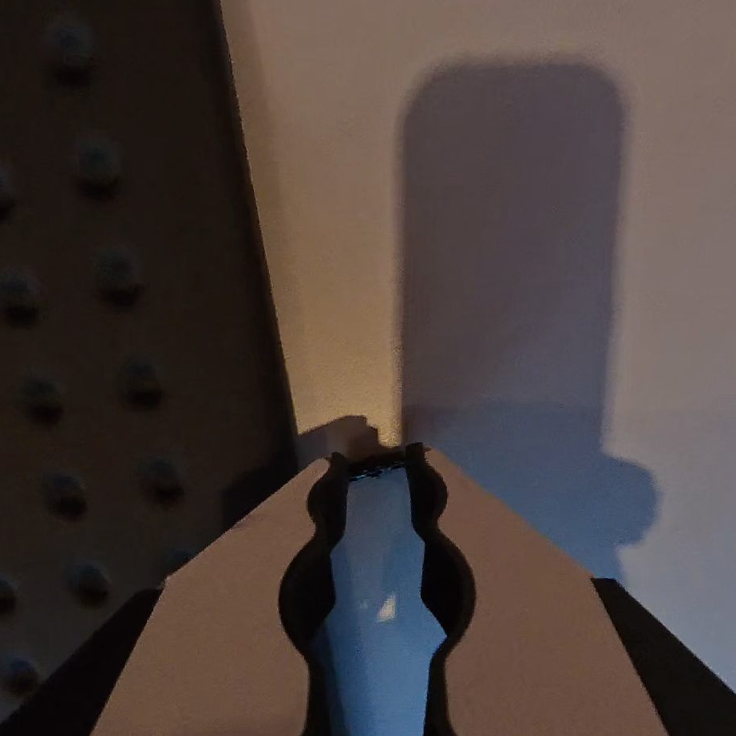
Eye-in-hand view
Query: Given 4 inches, is the point at (57, 260) nearer the camera than that? Return a boolean.
Result: false
Query: Is it more than 4 inches from the camera to the point at (150, 81)? Return a boolean.
Result: true
Query: The point at (311, 697) — depth in inches?
Result: 2.8 inches
Query: Find the distance between the point at (415, 247) and the camera. (in inches)
Result: 6.3 inches
Query: the depth at the point at (595, 226) in inches?
Result: 6.1 inches
Query: Would you say the point at (533, 577) or the point at (544, 172) is farther from the camera?
Result: the point at (544, 172)
Query: How far from the point at (415, 247) is the point at (595, 226) in inches?
Result: 1.6 inches
